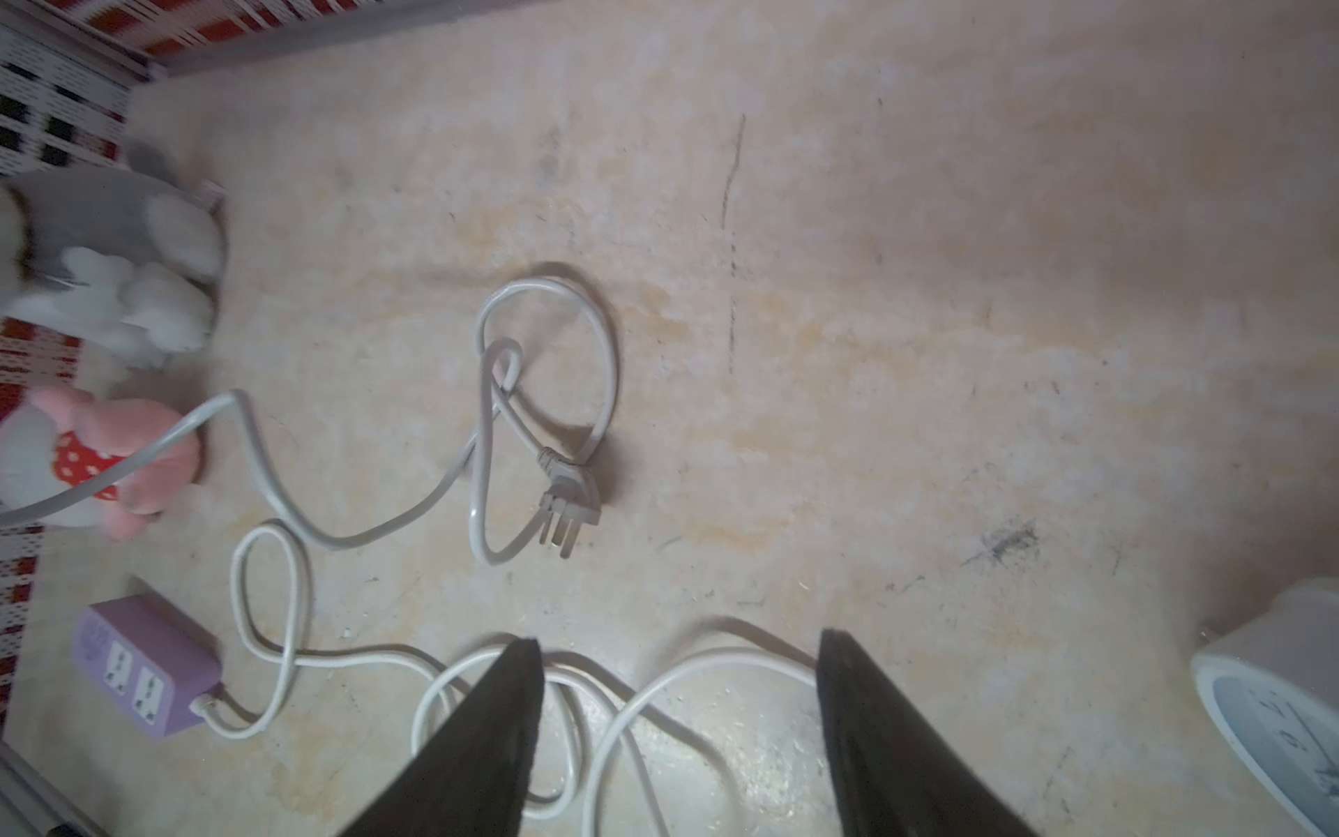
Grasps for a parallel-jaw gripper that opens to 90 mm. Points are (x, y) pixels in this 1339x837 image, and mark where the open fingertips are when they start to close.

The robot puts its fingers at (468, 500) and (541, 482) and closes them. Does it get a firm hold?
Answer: Yes

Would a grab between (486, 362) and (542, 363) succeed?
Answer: No

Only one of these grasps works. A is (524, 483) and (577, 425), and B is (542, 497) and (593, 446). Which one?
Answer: B

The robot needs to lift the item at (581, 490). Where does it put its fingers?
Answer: [[540, 515], [605, 451]]

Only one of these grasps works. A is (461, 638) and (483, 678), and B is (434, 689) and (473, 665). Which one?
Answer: A

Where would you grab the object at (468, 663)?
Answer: [[436, 662], [462, 707]]

